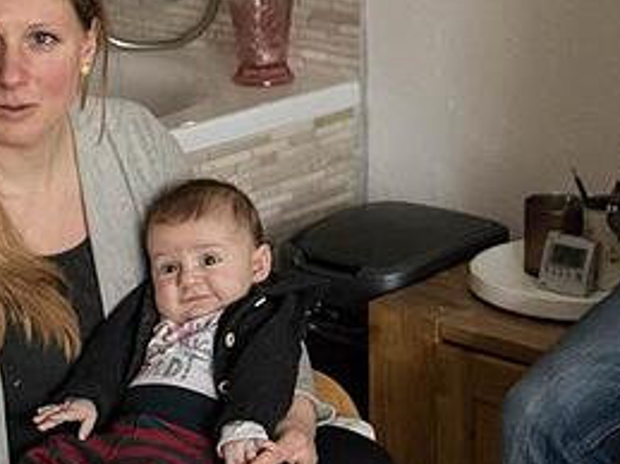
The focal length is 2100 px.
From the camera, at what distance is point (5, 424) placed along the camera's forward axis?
87.1 inches

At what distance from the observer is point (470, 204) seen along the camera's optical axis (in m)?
3.22

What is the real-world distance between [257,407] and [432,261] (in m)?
0.79

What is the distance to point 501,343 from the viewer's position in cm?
272

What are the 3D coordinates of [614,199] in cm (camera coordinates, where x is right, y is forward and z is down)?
(41, 286, -4)

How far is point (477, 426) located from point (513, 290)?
0.19 meters

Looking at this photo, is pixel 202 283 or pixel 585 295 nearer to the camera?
pixel 202 283

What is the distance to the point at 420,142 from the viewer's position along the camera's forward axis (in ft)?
10.7

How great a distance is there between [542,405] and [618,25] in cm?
71

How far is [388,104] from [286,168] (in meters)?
0.20

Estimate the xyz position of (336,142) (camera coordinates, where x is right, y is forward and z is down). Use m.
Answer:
(0.04, 3.28, -0.14)

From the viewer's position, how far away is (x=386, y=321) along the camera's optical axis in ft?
9.27

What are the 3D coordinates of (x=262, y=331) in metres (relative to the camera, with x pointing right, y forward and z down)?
(-0.05, 2.29, 0.11)

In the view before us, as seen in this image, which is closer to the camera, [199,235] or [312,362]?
[199,235]

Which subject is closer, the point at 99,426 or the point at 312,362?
the point at 99,426

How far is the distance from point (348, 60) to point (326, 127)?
11 centimetres

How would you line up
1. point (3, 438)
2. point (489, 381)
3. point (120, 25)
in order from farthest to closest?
1. point (120, 25)
2. point (489, 381)
3. point (3, 438)

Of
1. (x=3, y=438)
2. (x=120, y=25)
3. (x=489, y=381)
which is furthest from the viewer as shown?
(x=120, y=25)

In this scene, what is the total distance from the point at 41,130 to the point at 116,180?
161 millimetres

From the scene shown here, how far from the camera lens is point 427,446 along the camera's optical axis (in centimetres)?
285

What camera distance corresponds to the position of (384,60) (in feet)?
10.7

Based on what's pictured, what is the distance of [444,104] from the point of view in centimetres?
320

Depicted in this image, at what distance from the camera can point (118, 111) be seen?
94.4 inches
